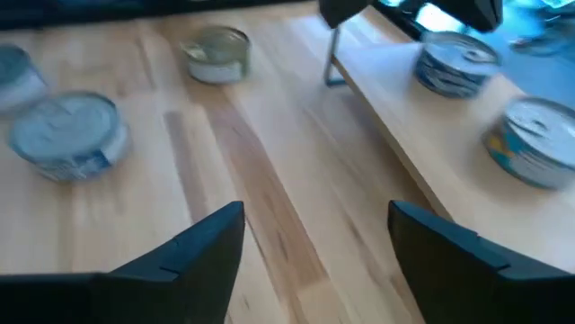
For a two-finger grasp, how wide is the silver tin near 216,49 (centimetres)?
7.3
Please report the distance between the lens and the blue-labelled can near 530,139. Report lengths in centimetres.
24.1
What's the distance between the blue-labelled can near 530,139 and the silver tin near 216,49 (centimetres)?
33.7
